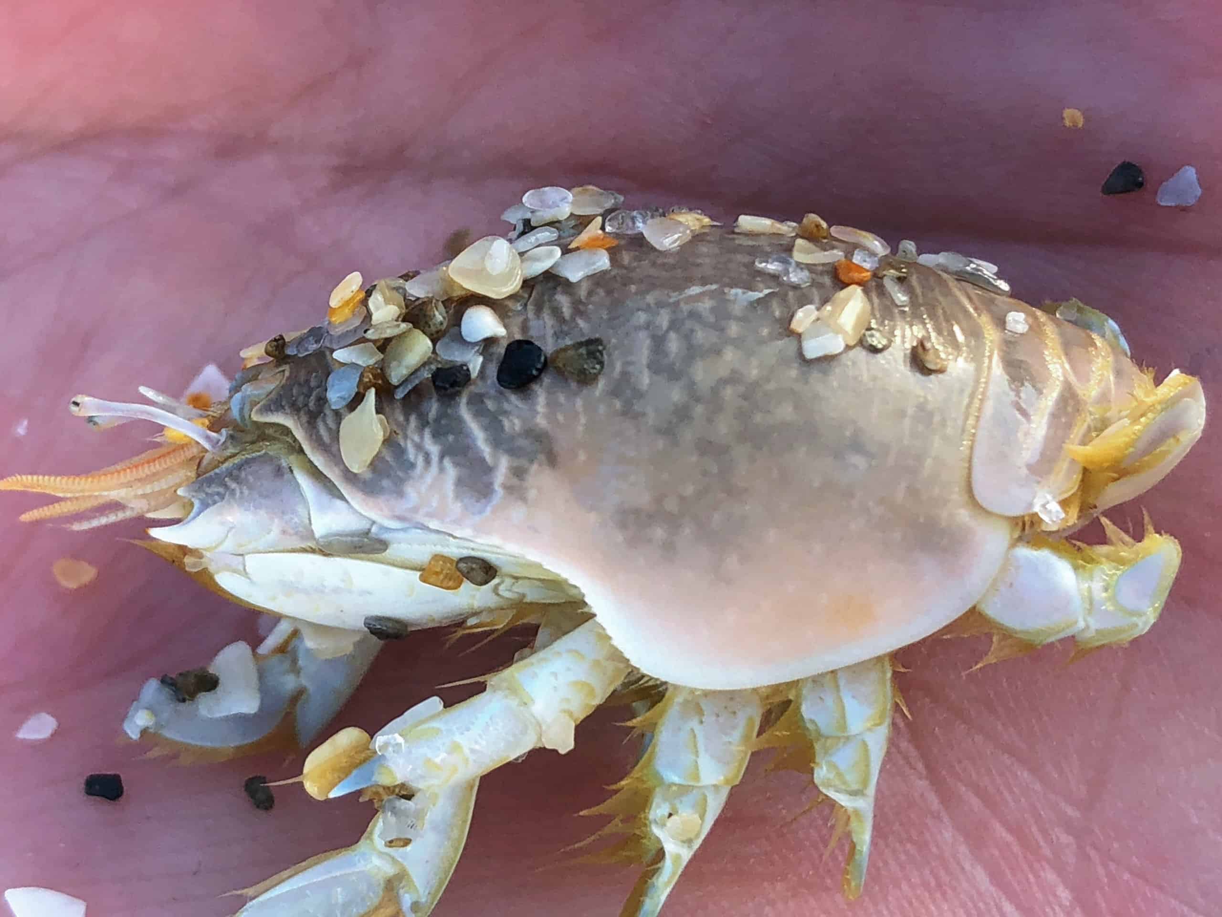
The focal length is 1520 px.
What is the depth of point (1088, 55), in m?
0.058
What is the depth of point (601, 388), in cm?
4.4
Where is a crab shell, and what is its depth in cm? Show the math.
Pixel: (718, 463)
Edges: (153, 529), (1201, 420)
Apparent size = sqrt((1201 - 153)^2 + (529 - 420)^2) = 1054 px
Real size ≈ 3.1 cm
Depth = focal length * real size / apparent size = 1520 * 3.1 / 1054 = 4.5 cm
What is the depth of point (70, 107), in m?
0.061
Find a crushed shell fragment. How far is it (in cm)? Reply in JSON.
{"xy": [361, 435], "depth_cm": 4.5}
